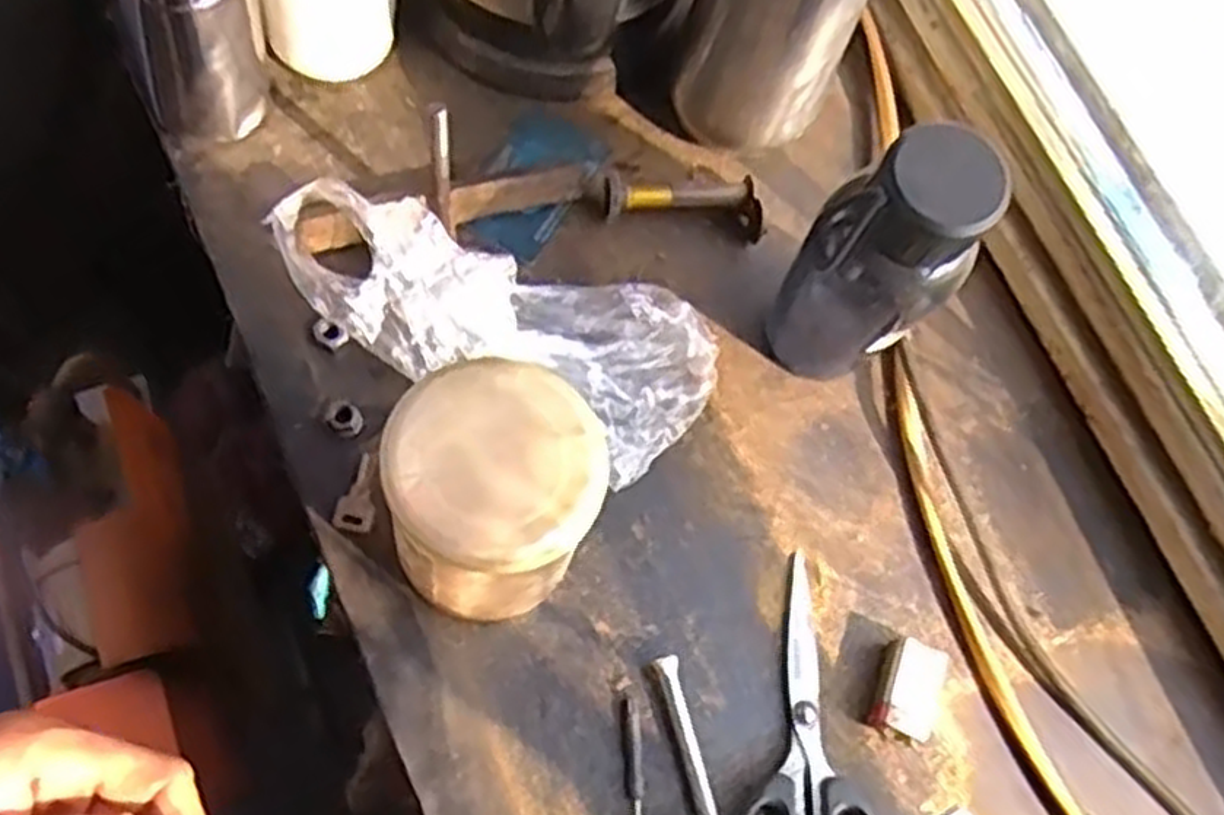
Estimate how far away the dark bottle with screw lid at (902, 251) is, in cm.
47.8
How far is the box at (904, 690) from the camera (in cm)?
49.9
